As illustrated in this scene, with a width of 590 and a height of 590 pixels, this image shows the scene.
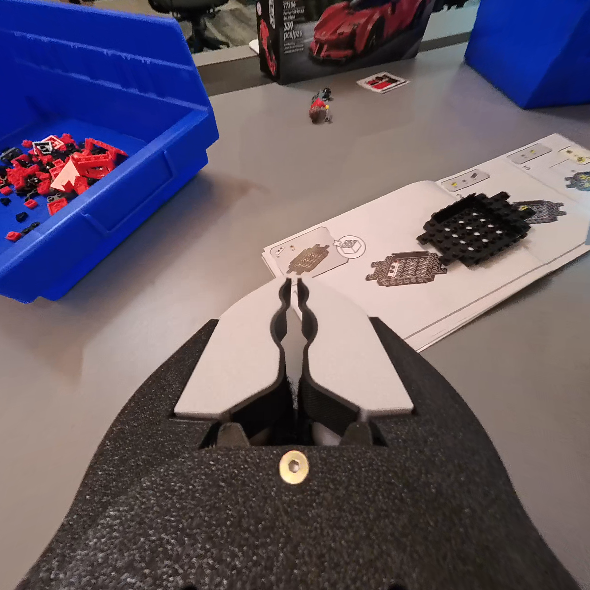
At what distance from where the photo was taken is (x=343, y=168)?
0.270m

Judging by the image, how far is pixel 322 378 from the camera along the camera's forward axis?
72mm

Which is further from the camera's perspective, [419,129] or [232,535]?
[419,129]

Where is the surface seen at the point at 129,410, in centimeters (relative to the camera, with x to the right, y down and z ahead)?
(-4.3, 3.0, 6.5)

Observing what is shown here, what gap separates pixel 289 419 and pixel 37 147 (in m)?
0.378

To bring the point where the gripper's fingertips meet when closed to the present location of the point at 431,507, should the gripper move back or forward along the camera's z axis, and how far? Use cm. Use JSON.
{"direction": "back", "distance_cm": 10.0}

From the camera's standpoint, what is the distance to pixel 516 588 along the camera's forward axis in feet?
0.118

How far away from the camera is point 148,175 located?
189 millimetres

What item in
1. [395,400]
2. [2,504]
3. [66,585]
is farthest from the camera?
[2,504]

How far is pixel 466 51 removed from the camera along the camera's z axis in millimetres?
414

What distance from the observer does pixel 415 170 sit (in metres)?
0.266

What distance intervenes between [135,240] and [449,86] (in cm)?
48.2

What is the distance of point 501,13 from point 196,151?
46.7 centimetres

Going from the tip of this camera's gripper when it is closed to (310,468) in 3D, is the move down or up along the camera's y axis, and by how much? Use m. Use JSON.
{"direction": "down", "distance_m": 0.043}

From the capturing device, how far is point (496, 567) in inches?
1.49

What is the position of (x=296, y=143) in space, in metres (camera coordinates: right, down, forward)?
(0.001, -0.182, 0.298)

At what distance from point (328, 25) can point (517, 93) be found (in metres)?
0.275

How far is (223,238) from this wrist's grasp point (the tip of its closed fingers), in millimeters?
107

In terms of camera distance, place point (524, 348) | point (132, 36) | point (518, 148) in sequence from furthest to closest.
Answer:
point (518, 148), point (132, 36), point (524, 348)

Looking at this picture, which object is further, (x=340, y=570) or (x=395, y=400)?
(x=395, y=400)

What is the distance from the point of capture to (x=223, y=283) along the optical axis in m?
0.195

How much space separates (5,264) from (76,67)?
24.9 centimetres

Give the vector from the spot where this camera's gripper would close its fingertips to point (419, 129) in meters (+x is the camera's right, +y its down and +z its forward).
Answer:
(0.157, -0.199, 0.166)

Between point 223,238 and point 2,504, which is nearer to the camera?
point 2,504

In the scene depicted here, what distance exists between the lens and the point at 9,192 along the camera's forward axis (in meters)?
0.246

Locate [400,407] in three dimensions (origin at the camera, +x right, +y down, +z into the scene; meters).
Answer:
(0.027, 0.029, 0.064)

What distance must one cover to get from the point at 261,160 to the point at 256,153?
1.7 centimetres
